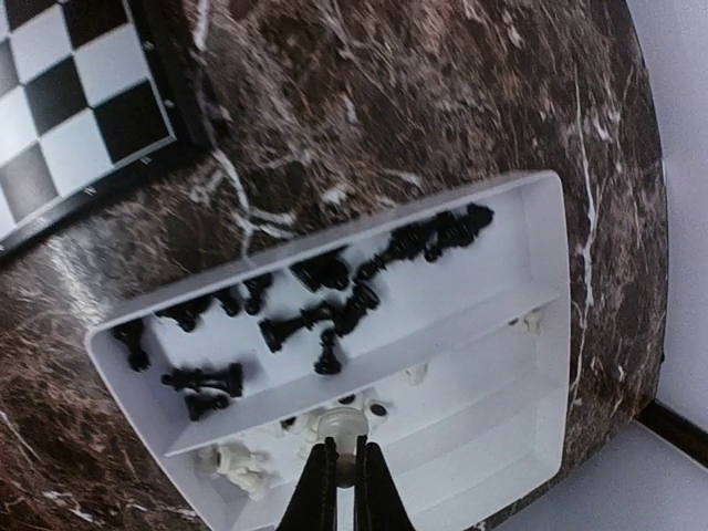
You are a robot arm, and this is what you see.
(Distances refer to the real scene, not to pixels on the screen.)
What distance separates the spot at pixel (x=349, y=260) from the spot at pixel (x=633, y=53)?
About 32.0cm, straight-line.
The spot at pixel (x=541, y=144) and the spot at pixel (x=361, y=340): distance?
Looks like 17.7cm.
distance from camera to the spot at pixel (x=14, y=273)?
The depth is 15.7cm.
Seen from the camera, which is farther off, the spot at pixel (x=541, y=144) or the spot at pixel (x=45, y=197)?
The more distant is the spot at pixel (x=541, y=144).
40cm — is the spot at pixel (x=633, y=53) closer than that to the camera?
yes
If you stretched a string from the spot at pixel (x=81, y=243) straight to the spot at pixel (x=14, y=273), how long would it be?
Just about 5.0cm.
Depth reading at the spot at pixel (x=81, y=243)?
16.6cm.
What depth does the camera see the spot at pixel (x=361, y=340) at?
I'd estimate 21.9cm.
